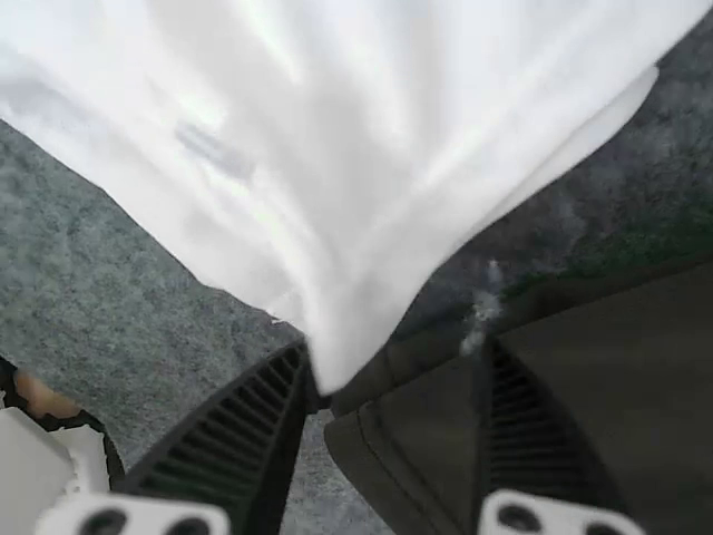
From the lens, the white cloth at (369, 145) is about one hundred thirty-nine millimetres away.
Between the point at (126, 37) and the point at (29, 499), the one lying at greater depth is the point at (29, 499).
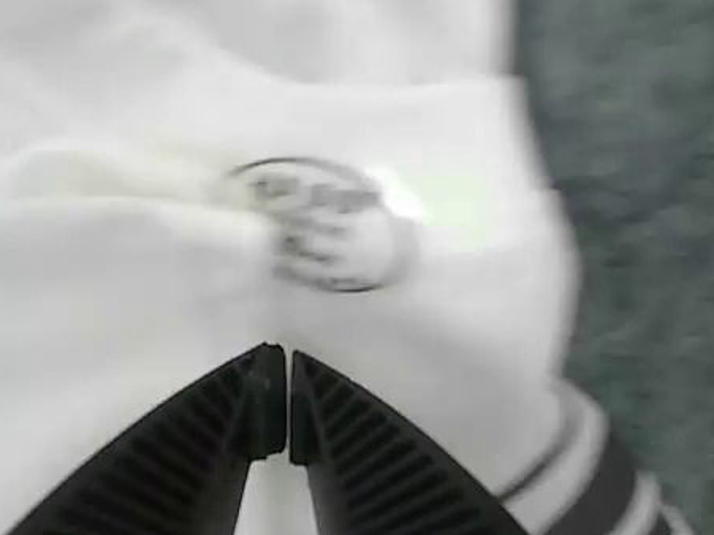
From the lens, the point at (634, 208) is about one hundred thirty millimetres away.
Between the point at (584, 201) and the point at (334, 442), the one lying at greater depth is the point at (584, 201).
